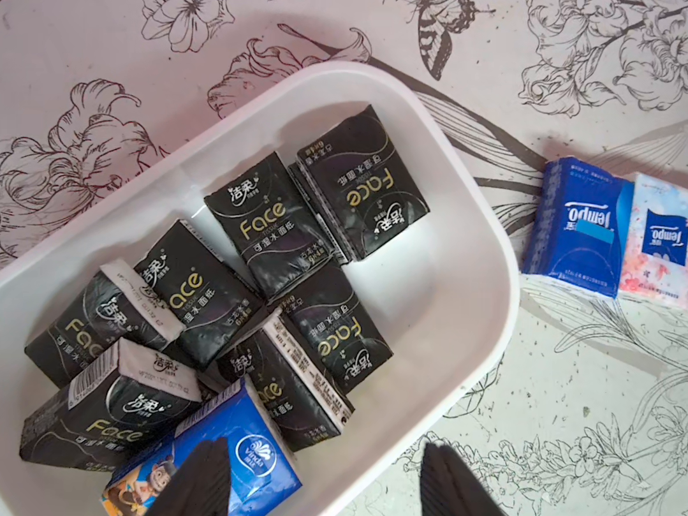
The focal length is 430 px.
### Would shifting the gripper to the right, as the camera sees it, shrink its sideways misalignment with the blue packet located at (575, 249)?
yes

### Measuring sideways from the blue packet located at (575, 249), which edge of the frame, left or right, could a ruler reach in the shortest distance?
right

